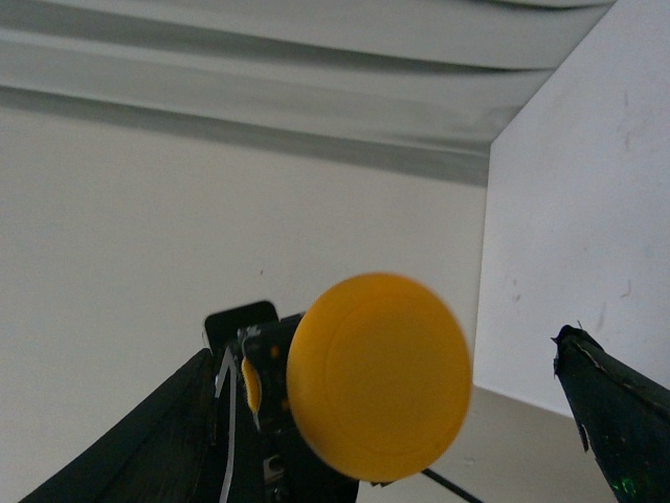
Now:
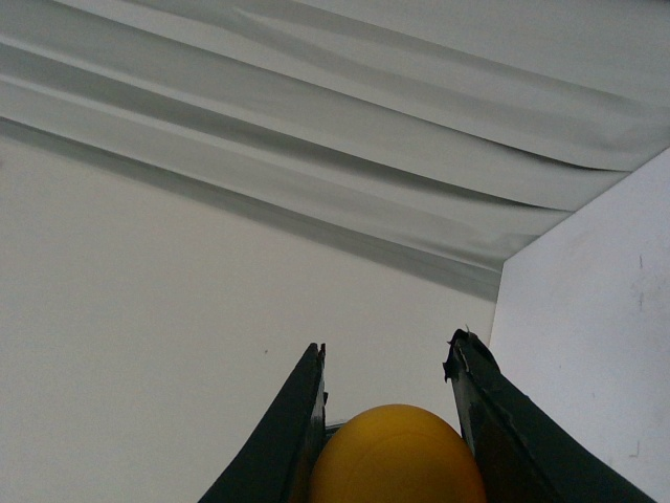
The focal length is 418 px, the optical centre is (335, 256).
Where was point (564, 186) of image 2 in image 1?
[541, 36]
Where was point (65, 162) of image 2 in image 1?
[17, 113]
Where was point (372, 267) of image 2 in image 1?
[355, 171]
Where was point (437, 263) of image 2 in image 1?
[422, 157]
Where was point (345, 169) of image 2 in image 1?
[305, 62]
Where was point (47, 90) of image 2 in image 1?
out of view
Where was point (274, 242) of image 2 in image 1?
[251, 161]
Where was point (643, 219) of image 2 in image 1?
[627, 52]
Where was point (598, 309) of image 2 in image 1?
[586, 163]
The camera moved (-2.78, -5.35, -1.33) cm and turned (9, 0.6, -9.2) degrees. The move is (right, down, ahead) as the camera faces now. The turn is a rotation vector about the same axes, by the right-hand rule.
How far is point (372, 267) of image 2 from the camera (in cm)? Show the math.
Same point in image 1: (355, 171)
Lens distortion: small
Without the rotation = (355, 171) rotated by (-9, -0.6, 9.2) degrees = (358, 241)
Shift in y = 241 - 267 = -26 px
Pixels from centre = 241 - 256 = -15 px
Depth = (focal length × move down - pixels from centre × move ahead) / shift = (418 × (-5.35) - (-15) × (-1.33)) / (-26) = (-2236.3 - 19.95) / (-26) = -2256.25 / (-26) = 86.8 cm
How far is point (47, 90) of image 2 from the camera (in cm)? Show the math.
Same point in image 1: out of view, so can't triangulate
Depth by eye ≈ 66.7 cm
